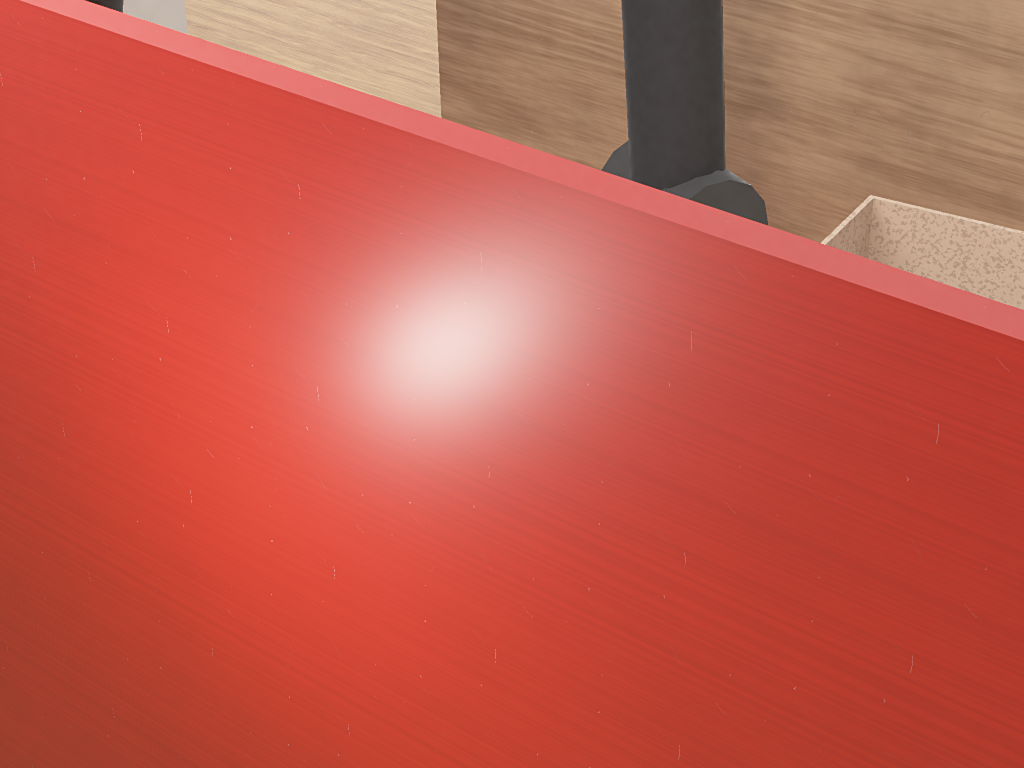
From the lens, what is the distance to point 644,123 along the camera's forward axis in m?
1.543

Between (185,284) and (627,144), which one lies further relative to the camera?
(627,144)

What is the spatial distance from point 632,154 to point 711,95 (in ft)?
0.286

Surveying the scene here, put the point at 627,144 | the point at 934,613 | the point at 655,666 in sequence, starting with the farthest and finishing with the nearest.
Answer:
the point at 627,144, the point at 655,666, the point at 934,613

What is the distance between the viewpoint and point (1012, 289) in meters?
1.464

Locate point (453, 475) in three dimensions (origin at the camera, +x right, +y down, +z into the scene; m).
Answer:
(-0.029, 0.045, 0.938)

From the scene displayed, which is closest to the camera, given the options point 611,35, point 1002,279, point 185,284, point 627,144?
point 185,284

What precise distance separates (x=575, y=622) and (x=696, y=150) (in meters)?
0.701

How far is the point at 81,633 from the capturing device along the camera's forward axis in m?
1.269

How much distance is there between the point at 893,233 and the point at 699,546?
712 millimetres

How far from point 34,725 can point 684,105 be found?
2.240 ft

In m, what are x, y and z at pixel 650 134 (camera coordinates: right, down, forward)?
(0.111, -0.200, 1.544)

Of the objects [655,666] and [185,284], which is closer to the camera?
[655,666]

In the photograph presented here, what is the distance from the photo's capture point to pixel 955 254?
1477 millimetres

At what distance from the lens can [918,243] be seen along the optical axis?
58.67 inches

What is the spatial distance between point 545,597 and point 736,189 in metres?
0.703

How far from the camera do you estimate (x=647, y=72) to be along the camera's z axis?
151.4cm

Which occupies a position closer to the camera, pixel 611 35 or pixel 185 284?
pixel 185 284

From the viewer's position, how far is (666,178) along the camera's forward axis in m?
1.560

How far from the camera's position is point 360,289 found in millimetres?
923

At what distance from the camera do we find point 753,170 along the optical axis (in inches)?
82.04

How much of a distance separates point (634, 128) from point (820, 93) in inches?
19.25

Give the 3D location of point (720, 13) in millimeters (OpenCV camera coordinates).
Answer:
(163, -290, 1507)
